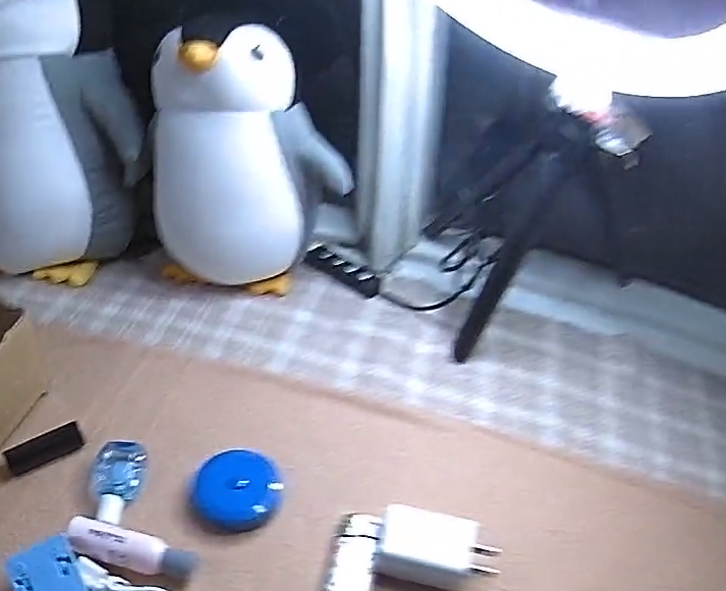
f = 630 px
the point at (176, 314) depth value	46.9cm
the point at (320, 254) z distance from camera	53.2cm
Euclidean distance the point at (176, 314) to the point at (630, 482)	35.1cm
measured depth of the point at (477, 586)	31.1cm
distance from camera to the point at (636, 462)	40.0cm
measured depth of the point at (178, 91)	42.0cm
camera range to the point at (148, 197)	52.0cm
